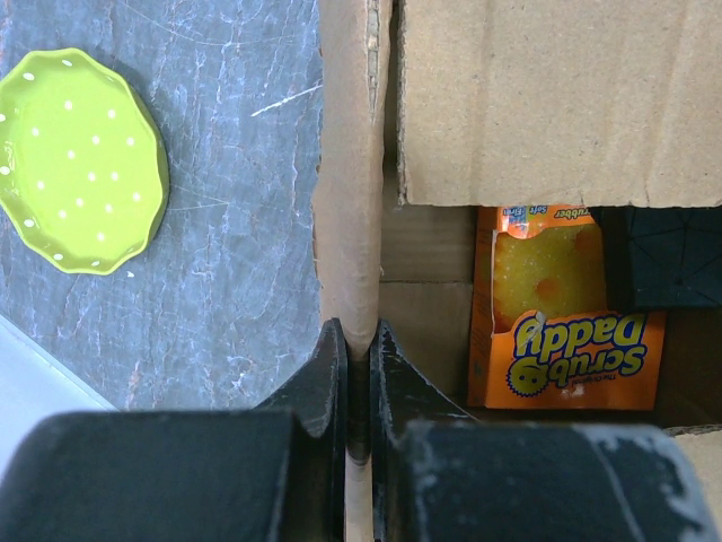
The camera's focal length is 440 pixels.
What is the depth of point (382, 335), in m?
0.122
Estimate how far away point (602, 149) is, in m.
0.103
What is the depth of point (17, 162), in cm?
42.0
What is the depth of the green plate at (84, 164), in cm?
38.6
